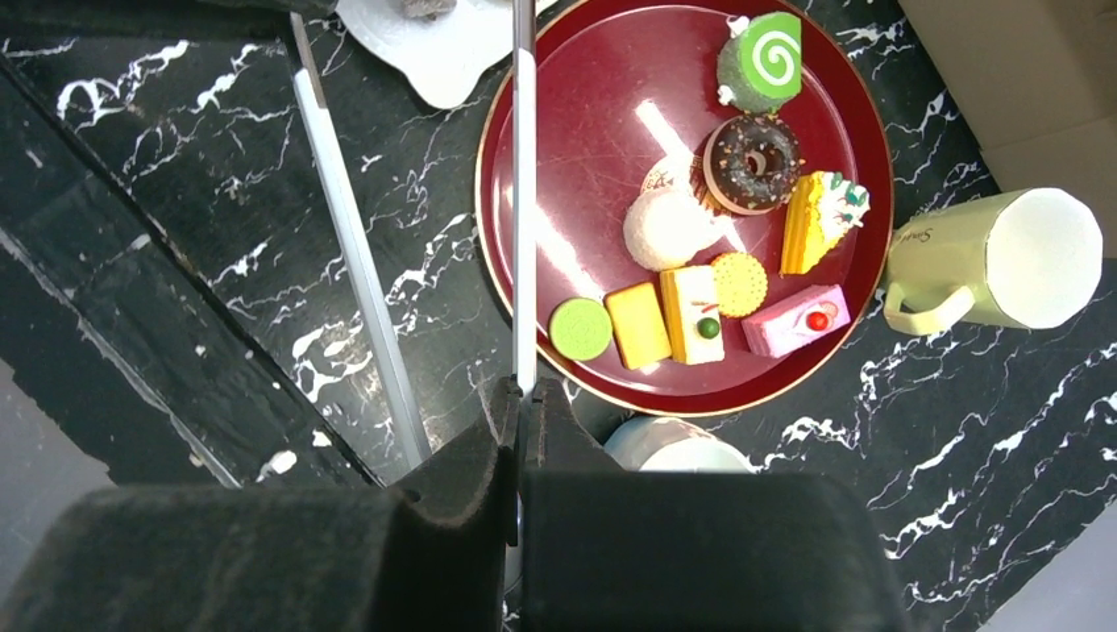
Measured across, the yellow cake seen at (827, 207) comes to 4.2 cm.
To grasp the chocolate donut seen at (750, 158), the gripper must open about 6.6 cm.
The yellow cake seen at (827, 207) and the chocolate donut seen at (750, 158) sit about 6.3 cm from each other.
The chocolate donut seen at (750, 158) lies at roughly 40.7 cm from the camera.
